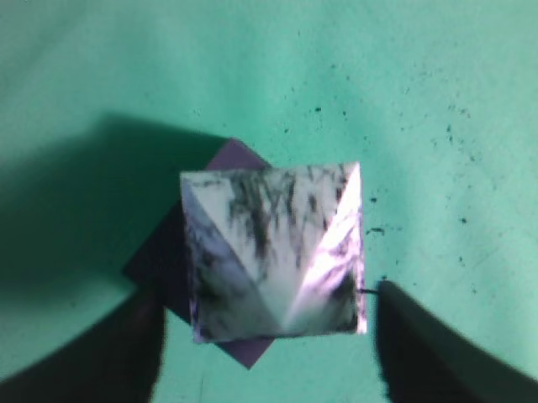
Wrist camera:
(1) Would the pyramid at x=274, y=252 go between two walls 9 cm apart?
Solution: yes
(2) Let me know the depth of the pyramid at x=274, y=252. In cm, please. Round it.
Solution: Approximately 12 cm.
